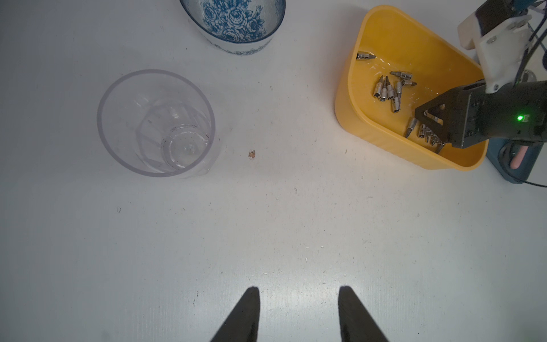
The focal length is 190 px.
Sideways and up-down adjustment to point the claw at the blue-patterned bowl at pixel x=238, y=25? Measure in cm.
Left by 5.9 cm; up by 14.3 cm.
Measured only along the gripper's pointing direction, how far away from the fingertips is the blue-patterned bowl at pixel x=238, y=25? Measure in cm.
About 25.3 cm.
